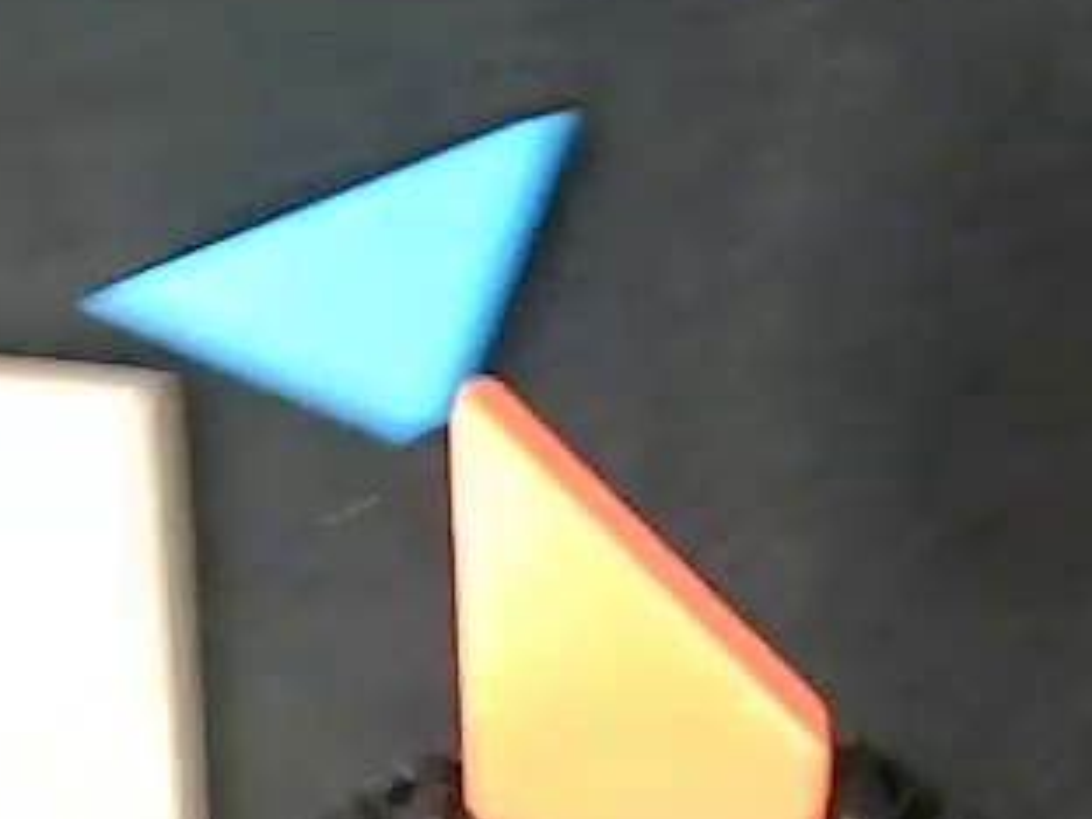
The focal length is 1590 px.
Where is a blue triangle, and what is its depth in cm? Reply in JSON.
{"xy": [351, 281], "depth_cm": 15.4}
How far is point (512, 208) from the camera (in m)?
0.152
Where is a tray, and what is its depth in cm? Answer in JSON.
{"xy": [169, 624], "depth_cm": 17.4}
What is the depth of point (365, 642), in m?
0.176
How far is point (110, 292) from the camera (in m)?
0.161
